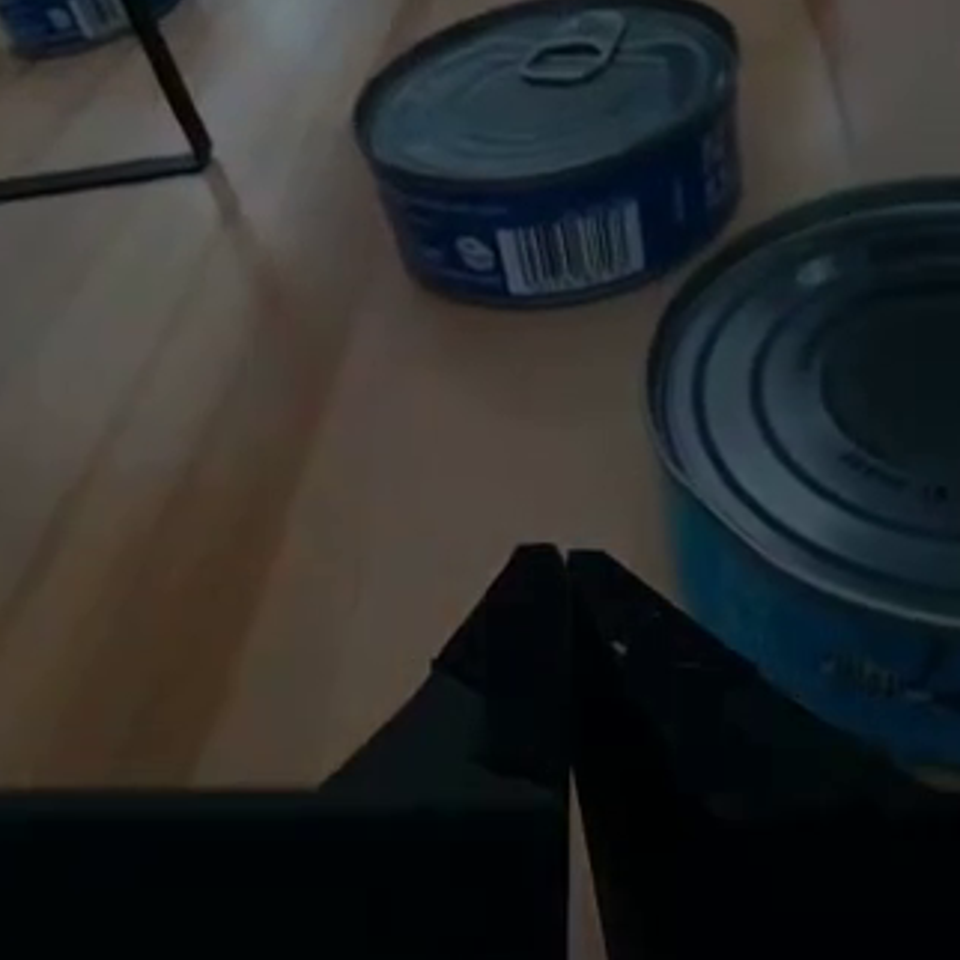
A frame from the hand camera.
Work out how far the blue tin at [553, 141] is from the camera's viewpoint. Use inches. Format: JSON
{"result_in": 7.5}
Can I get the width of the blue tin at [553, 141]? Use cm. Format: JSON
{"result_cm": 7.6}
